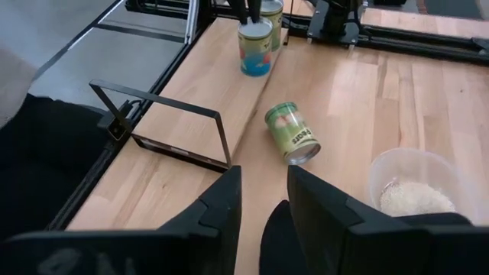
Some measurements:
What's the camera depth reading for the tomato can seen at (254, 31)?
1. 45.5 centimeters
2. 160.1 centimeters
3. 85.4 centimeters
1.
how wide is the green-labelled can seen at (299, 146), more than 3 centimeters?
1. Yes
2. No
1.
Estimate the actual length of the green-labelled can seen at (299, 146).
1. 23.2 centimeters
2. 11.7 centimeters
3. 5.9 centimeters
2.
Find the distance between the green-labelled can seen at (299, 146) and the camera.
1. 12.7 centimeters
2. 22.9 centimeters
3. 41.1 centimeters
3.
